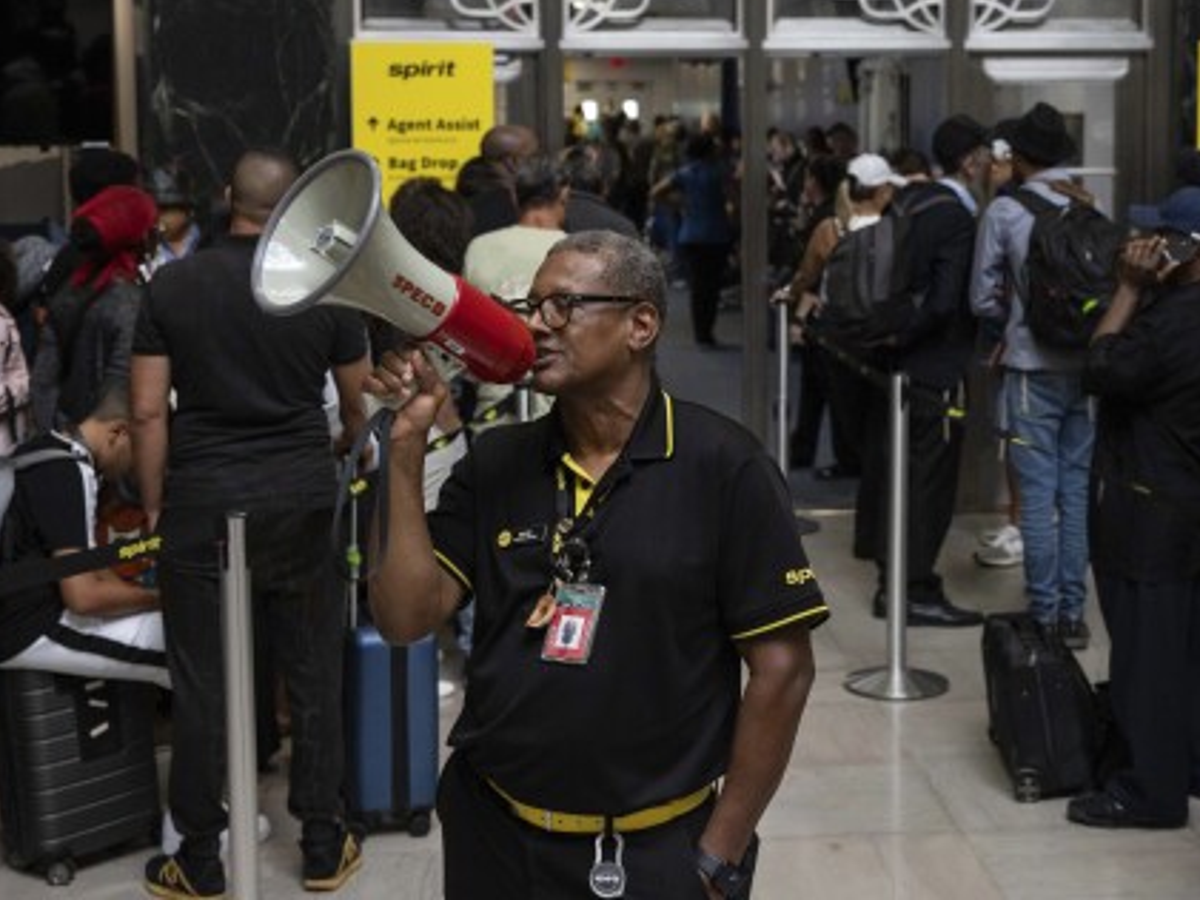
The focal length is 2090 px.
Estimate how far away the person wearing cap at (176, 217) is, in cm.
791.8
